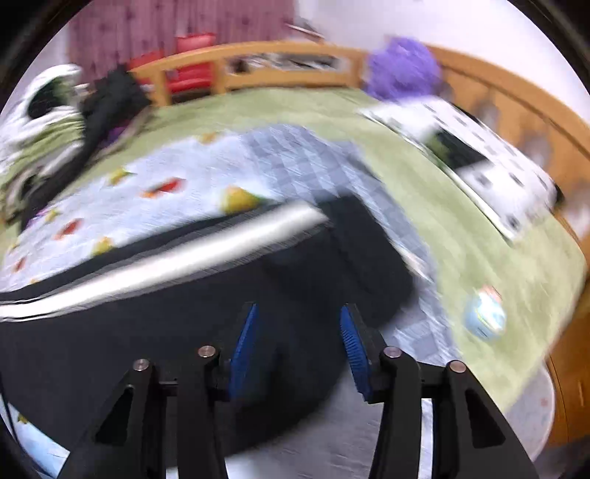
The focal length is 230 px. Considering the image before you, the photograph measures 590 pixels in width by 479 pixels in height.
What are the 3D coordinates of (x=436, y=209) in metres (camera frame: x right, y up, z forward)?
(0.240, 0.073, 0.344)

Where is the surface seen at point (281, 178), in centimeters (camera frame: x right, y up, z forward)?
(-2.9, 11.5, 34.9)

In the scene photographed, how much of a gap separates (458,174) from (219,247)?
51.6 cm

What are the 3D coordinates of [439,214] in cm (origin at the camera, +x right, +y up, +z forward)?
(23.9, 6.2, 33.4)

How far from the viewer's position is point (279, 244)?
218 mm

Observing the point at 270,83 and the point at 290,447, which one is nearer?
the point at 290,447

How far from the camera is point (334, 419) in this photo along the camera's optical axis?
146 millimetres

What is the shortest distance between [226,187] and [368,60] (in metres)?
0.993

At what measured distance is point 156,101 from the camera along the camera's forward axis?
0.670 m

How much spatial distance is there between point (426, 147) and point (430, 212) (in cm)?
29.5

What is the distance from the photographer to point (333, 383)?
0.162 metres

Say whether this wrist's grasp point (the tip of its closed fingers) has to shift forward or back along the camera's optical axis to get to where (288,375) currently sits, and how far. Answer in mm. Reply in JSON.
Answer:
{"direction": "forward", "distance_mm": 36}

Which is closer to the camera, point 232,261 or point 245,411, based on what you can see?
point 245,411

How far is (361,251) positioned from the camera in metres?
0.194

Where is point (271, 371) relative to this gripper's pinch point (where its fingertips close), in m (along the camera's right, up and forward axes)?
(-0.024, -0.061, 0.037)

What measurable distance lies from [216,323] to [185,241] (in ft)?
0.366

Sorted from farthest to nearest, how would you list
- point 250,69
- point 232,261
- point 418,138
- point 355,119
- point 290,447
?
point 250,69 → point 355,119 → point 418,138 → point 232,261 → point 290,447

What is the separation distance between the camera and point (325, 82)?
0.874 metres

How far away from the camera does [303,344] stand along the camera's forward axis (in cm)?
17.9

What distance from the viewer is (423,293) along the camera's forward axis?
0.217 meters

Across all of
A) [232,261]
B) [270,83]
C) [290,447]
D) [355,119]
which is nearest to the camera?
[290,447]

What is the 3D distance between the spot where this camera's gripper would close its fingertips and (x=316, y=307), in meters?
0.062

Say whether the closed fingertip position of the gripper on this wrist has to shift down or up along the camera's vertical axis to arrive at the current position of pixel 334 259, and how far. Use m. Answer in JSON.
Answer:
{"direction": "up", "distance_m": 0.029}

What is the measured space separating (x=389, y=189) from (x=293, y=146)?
207 mm

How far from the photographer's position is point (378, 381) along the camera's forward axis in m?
0.065

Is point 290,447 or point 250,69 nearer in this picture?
point 290,447

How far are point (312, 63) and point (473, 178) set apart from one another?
1802mm
